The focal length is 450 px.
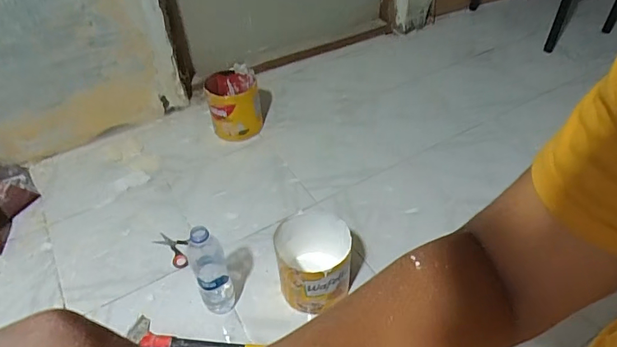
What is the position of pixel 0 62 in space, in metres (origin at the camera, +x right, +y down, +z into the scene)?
(-0.780, -0.281, 1.163)

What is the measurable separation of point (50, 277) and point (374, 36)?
56.34 inches

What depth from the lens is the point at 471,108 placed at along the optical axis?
148.3 cm

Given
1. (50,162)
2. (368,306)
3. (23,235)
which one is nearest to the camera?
(368,306)

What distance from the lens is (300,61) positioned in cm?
169.8

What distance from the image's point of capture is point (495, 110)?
4.863 feet

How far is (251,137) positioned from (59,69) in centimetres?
54.9

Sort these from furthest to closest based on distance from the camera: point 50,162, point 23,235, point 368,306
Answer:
point 50,162, point 23,235, point 368,306

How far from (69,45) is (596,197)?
1.299 metres

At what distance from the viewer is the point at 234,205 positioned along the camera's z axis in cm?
116.2

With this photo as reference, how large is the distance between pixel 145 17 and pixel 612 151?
1279 mm

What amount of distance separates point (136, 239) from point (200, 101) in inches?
23.33

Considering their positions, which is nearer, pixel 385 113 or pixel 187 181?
pixel 187 181

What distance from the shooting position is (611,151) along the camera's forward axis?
24.6cm

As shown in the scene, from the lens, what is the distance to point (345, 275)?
86.7 cm

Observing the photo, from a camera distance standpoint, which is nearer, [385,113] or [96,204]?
[96,204]

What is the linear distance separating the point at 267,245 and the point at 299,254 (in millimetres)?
98

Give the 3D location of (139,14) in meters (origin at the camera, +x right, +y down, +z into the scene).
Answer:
(-0.469, -0.442, 1.255)

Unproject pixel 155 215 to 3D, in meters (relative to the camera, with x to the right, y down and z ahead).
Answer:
(-0.393, 0.107, 1.165)

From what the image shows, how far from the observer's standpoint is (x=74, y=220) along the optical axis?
1161 millimetres

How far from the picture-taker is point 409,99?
4.924ft

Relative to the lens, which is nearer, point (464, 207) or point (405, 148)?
point (464, 207)

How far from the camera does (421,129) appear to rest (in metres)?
1.373
